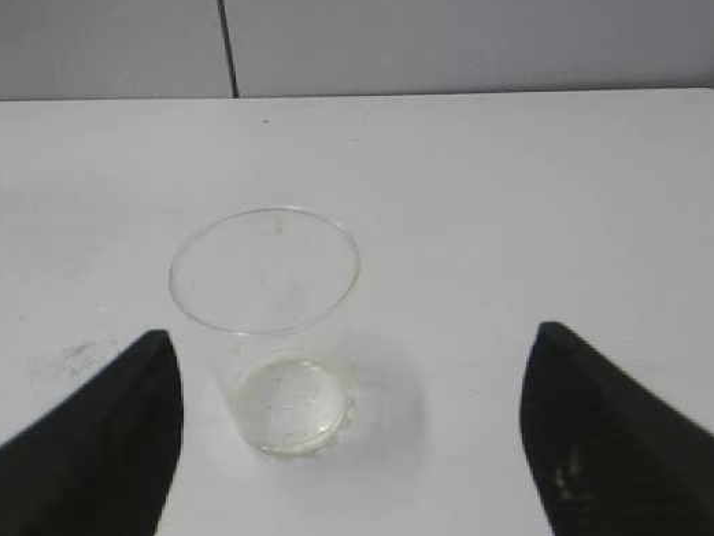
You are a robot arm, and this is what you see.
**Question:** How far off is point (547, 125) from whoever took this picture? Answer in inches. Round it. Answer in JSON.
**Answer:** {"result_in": 19}

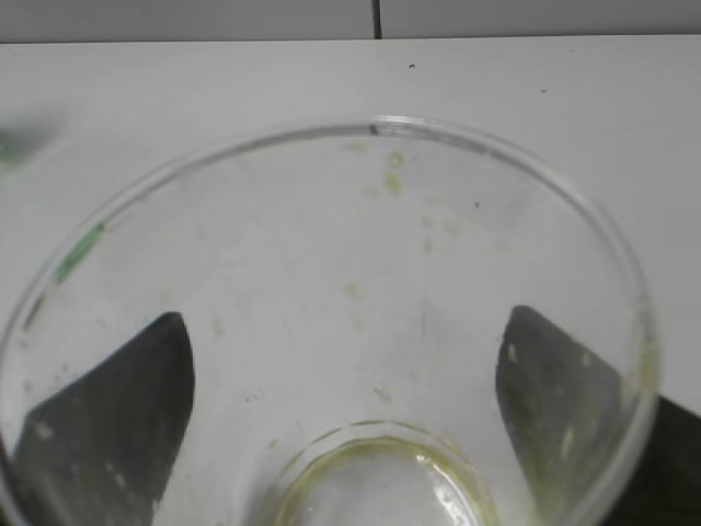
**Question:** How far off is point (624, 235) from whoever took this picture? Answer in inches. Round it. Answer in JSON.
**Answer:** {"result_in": 7}

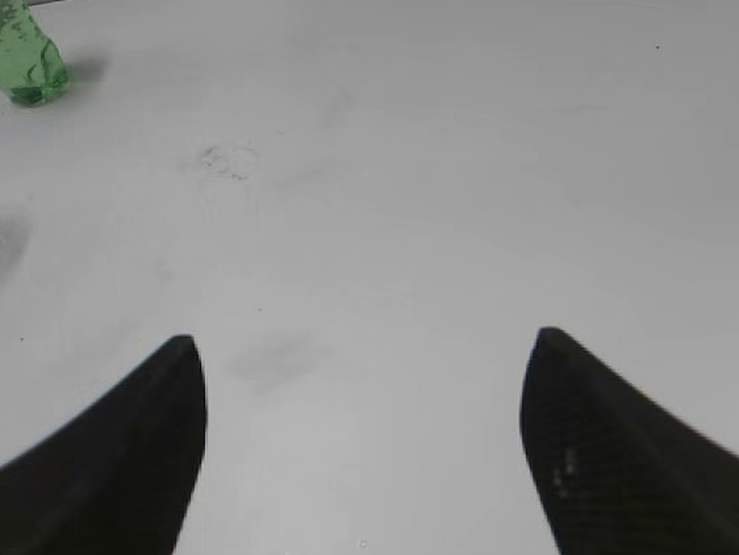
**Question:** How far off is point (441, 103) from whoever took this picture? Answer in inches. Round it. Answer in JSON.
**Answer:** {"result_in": 19}

